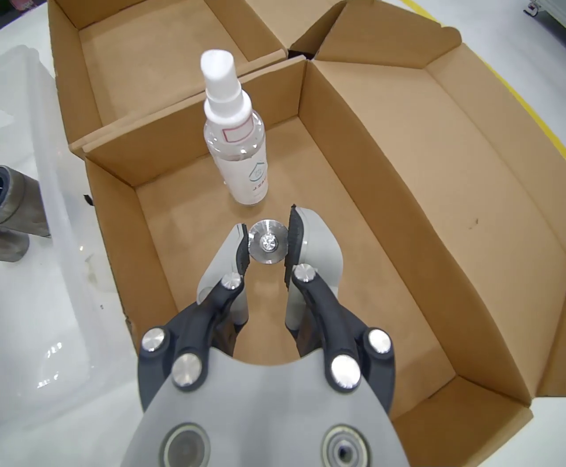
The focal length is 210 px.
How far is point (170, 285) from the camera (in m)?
0.20
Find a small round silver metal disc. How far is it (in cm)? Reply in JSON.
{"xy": [267, 247], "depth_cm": 13.1}
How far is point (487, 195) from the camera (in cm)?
19.3
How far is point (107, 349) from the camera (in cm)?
19.4
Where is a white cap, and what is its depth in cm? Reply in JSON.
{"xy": [221, 78], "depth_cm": 9.5}
